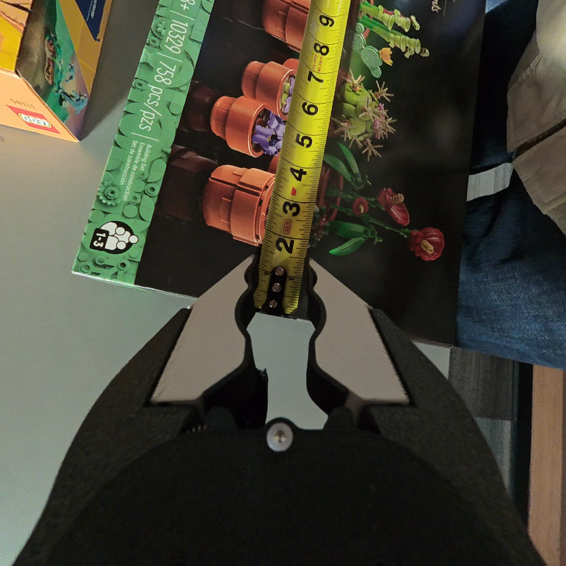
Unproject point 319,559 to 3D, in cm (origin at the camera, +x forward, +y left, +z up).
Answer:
(3.7, -0.6, -4.3)

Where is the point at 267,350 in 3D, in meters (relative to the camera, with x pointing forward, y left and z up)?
(0.206, 0.014, -0.058)

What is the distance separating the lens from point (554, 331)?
0.194m

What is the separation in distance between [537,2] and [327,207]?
31.1cm

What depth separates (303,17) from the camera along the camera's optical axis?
17.2 cm

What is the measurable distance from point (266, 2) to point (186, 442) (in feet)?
0.855

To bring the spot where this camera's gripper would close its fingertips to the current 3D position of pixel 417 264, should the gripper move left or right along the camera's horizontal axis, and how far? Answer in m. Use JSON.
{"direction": "right", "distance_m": 0.102}

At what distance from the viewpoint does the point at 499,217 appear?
0.241m

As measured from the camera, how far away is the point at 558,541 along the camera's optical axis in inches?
41.18

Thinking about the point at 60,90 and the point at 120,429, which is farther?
the point at 60,90

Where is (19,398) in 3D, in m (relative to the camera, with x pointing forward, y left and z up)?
(0.164, 0.183, -0.080)

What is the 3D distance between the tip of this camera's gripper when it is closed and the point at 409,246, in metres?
0.101

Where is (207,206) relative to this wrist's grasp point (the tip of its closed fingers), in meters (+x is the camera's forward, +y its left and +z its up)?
(-0.006, 0.046, 0.033)

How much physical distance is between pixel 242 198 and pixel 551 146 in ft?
0.777

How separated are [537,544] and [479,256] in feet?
5.438

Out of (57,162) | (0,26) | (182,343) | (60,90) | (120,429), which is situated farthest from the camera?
(57,162)

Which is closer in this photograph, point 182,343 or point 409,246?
point 182,343

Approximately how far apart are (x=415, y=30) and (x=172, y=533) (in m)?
0.329

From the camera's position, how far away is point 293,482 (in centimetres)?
4.5

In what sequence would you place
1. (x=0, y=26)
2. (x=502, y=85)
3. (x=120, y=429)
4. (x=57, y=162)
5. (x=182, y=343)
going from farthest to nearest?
1. (x=502, y=85)
2. (x=57, y=162)
3. (x=0, y=26)
4. (x=182, y=343)
5. (x=120, y=429)

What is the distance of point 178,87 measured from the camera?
0.489ft

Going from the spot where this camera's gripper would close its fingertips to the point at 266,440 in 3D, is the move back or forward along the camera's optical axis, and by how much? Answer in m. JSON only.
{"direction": "back", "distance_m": 0.102}

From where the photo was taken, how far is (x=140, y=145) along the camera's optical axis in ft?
0.460

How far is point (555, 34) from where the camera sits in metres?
0.172

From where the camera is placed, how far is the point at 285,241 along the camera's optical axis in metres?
0.147

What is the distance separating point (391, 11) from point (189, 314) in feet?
0.945
